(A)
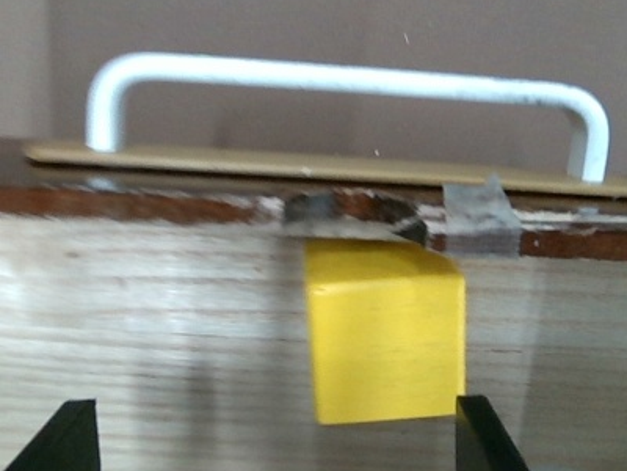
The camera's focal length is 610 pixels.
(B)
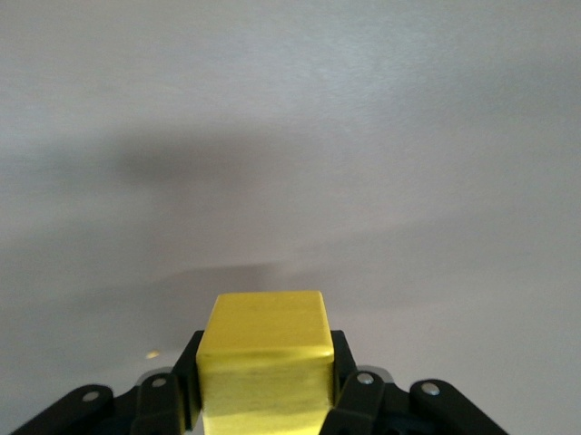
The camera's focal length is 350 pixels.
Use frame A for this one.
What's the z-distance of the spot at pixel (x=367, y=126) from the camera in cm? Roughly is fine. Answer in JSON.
{"value_cm": 34}

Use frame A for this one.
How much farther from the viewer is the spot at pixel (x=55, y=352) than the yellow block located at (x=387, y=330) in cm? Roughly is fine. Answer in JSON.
{"value_cm": 5}

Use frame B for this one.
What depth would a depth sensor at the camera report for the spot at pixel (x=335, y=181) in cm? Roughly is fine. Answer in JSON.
{"value_cm": 22}

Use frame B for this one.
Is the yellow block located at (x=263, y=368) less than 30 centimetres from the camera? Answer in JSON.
{"value": true}

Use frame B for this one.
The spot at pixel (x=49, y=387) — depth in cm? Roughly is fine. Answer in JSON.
{"value_cm": 24}

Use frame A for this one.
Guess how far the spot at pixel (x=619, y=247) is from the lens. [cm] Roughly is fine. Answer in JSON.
{"value_cm": 17}

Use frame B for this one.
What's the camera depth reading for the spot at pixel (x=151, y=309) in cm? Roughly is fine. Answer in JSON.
{"value_cm": 23}

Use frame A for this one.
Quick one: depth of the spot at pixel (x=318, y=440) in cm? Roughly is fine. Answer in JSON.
{"value_cm": 26}

